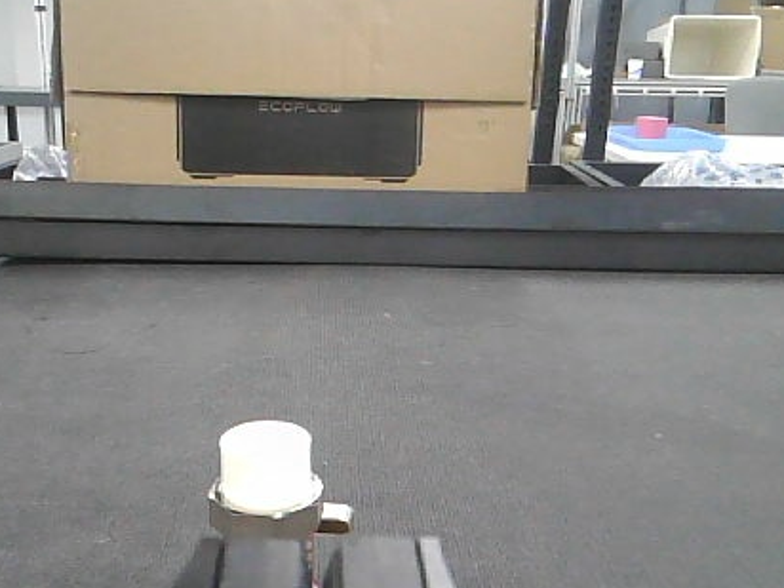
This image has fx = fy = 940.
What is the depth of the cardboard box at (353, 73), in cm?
90.0
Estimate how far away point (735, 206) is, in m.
0.935
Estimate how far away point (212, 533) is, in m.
0.444
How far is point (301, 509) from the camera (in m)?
0.328
